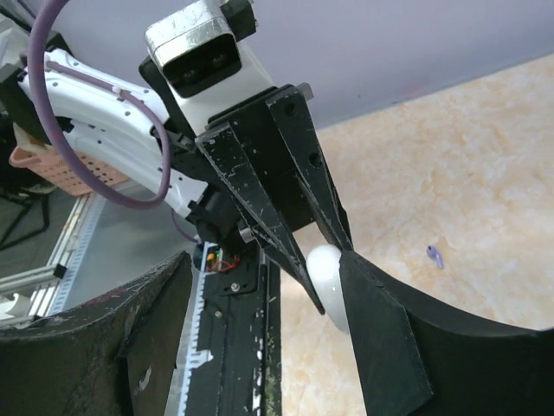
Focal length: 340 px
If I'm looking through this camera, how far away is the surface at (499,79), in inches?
Approx. 23.4 inches
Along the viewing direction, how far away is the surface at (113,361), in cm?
Approx. 7.4 centimetres
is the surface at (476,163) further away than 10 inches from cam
Yes
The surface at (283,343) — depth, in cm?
Approx. 48.2 centimetres
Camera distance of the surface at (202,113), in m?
Approx. 0.210 metres
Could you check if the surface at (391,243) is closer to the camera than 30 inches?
Yes
